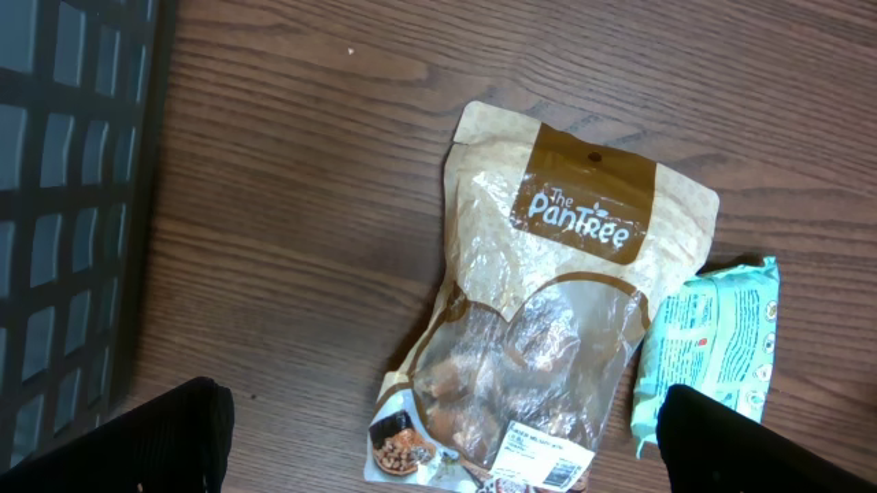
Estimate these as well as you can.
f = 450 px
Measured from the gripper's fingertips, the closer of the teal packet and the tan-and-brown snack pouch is the tan-and-brown snack pouch.
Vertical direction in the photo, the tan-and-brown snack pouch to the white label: down.
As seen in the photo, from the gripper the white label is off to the right.
